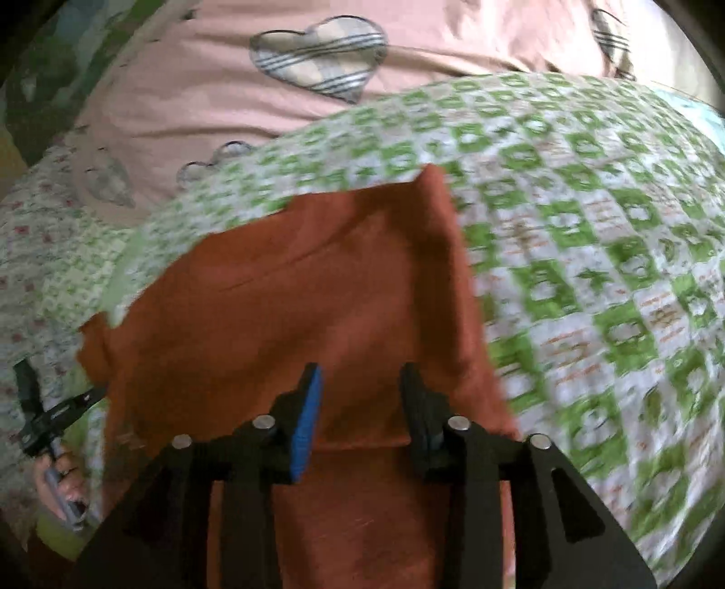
Point to a checked sheet.
(589, 249)
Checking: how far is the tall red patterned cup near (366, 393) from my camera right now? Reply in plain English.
The camera can't see the tall red patterned cup from here.
Locate the sweater with one point.
(295, 295)
